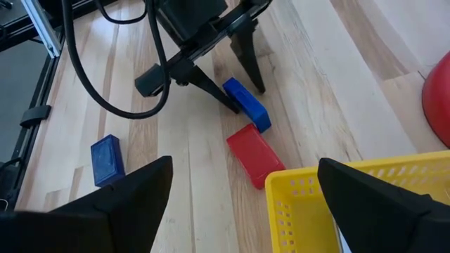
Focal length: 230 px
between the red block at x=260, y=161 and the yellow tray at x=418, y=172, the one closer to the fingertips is the red block.
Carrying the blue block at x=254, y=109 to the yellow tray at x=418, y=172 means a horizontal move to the right in the frame.
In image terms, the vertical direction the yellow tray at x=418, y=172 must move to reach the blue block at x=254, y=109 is up.
